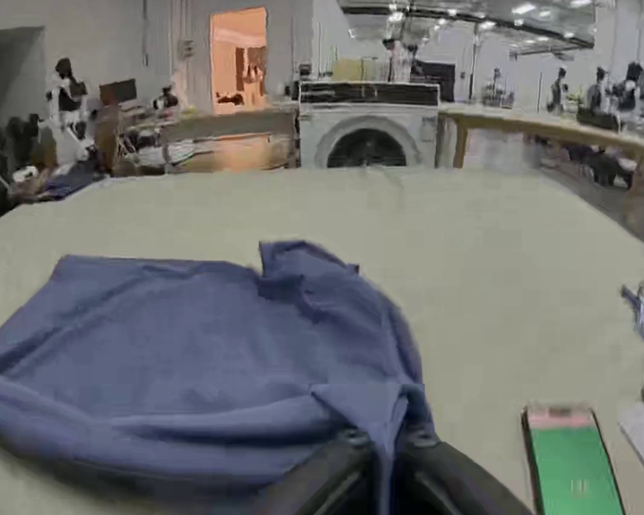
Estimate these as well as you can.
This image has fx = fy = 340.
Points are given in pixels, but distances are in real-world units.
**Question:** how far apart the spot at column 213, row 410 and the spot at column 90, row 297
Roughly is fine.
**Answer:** Approx. 31 cm

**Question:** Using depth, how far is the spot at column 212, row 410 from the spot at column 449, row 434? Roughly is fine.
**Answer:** Approx. 21 cm

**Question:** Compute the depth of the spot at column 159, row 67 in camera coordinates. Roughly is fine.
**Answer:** Approx. 509 cm

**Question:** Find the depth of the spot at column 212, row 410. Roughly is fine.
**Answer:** Approx. 28 cm

